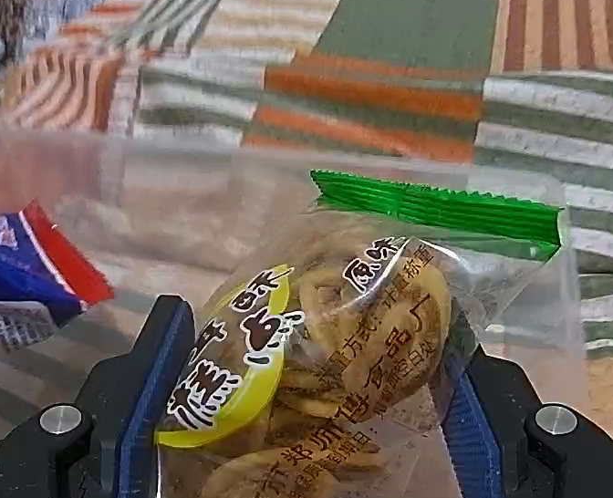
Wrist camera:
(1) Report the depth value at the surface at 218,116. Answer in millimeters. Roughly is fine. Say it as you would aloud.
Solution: Two hundred ninety-six millimetres.
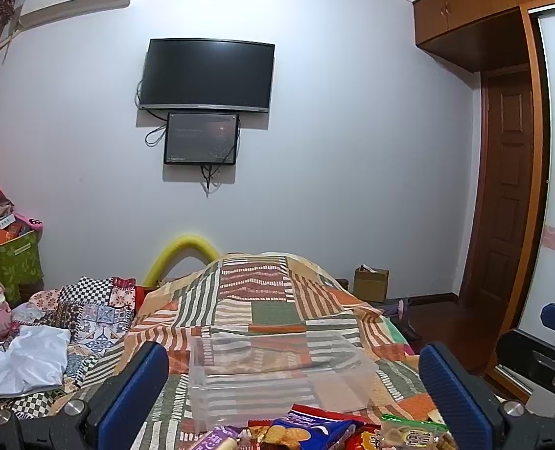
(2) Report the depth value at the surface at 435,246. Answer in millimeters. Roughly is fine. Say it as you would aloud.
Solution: Two thousand one hundred eight millimetres.
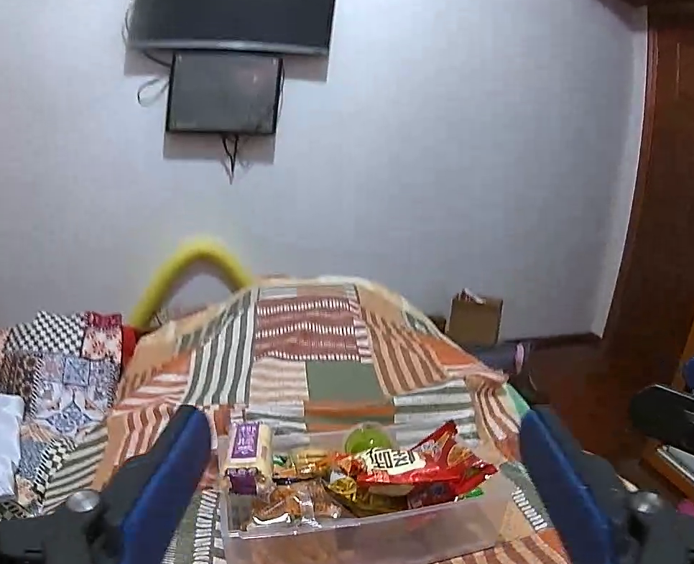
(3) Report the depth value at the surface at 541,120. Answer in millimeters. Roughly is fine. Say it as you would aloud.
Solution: One thousand eight hundred nine millimetres.
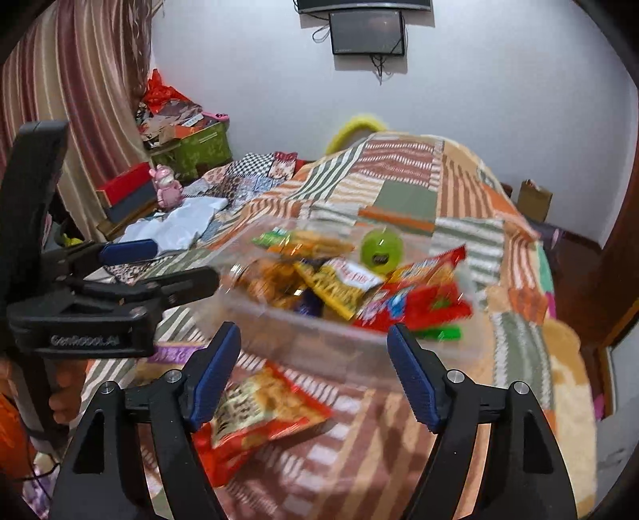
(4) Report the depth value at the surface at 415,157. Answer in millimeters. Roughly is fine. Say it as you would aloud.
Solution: Four hundred eighty-six millimetres.
